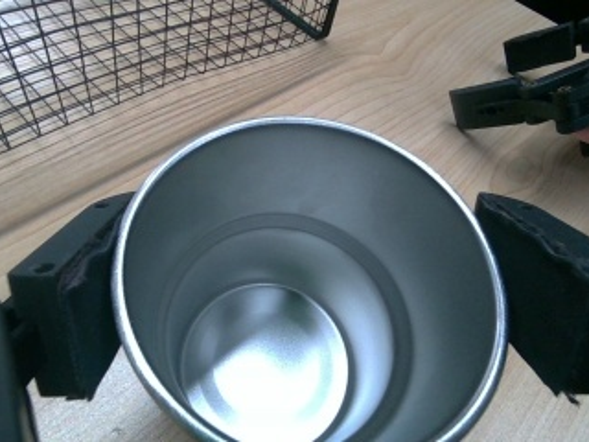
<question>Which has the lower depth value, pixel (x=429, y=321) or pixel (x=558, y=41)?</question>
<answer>That's pixel (x=429, y=321).</answer>
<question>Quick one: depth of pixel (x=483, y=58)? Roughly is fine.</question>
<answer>30 cm, roughly.</answer>
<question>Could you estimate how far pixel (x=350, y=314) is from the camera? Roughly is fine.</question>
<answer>It's roughly 12 cm from the lens.</answer>
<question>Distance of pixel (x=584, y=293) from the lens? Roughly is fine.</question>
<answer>I'd estimate 7 cm.</answer>
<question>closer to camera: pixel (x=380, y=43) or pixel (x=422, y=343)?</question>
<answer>Pixel (x=422, y=343) is closer to the camera.</answer>
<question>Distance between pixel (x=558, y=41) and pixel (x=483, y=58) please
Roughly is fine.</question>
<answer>About 5 cm.</answer>
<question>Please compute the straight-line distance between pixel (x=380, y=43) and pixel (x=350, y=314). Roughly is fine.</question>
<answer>I get 23 cm.</answer>
